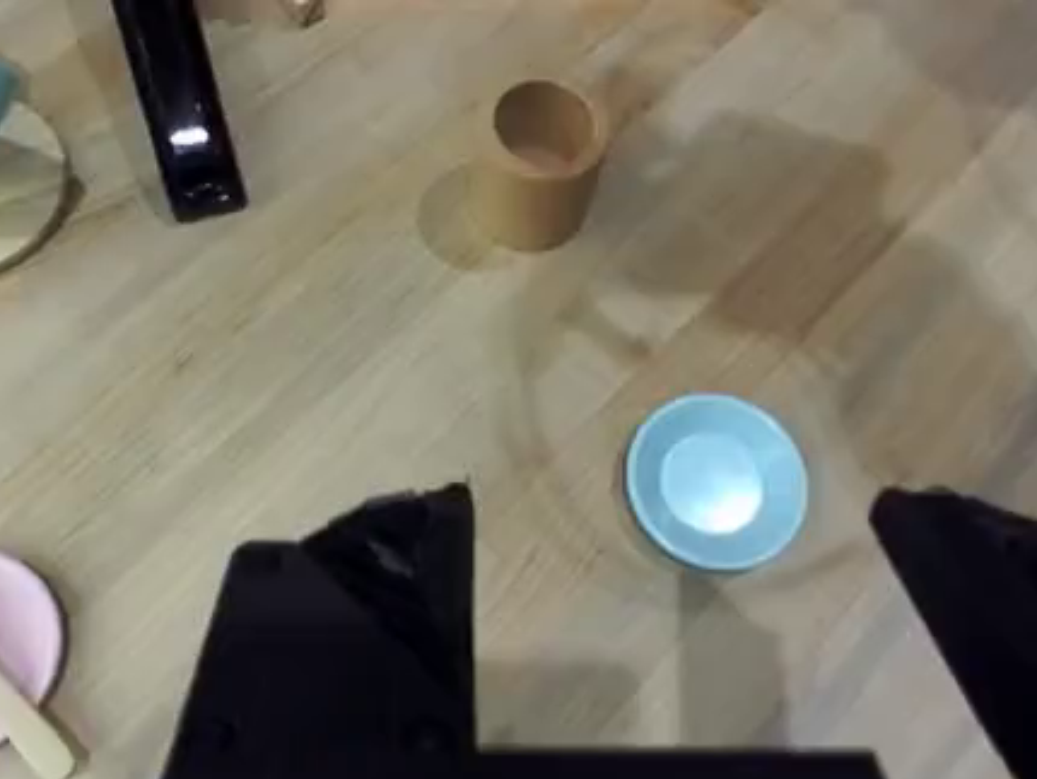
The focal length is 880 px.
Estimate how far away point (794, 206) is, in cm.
44.3
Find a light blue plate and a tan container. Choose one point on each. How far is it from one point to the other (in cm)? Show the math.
Light blue plate: pixel (715, 461), depth ≈ 38.9 cm
Tan container: pixel (548, 129), depth ≈ 40.6 cm
Gap in the image plane ≈ 17.0 cm
Depth gap = 40.6 - 38.9 = 1.7 cm
Total distance = sqrt(gap in the image plane^2 + depth gap^2) = sqrt(17.0^2 + 1.7^2) = 17.1 cm
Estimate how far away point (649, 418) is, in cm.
38.7
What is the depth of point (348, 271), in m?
0.411
